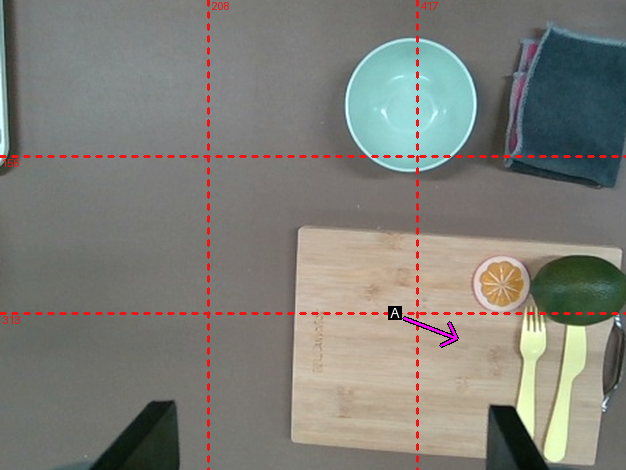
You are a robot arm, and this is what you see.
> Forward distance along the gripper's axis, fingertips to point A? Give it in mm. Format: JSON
{"result_mm": 372}
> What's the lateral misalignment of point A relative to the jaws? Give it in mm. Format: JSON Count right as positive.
{"right_mm": 102}
